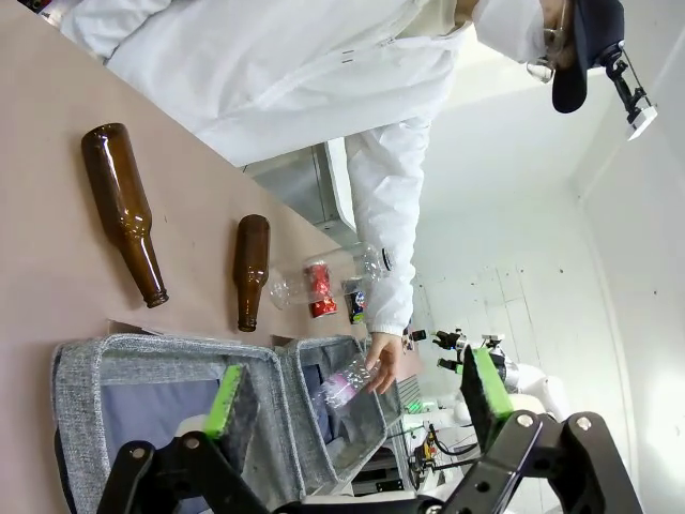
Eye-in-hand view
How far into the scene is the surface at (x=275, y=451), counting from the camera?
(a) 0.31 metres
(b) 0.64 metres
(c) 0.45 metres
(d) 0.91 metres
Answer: c
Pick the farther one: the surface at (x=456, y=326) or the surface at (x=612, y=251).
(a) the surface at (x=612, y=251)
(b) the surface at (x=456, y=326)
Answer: b
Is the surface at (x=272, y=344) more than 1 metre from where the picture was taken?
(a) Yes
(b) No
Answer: b
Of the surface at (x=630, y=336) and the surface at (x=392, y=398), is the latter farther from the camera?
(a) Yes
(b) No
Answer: b
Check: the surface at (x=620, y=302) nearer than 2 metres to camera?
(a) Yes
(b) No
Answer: b
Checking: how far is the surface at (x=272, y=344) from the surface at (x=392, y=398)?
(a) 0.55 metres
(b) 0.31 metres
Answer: a
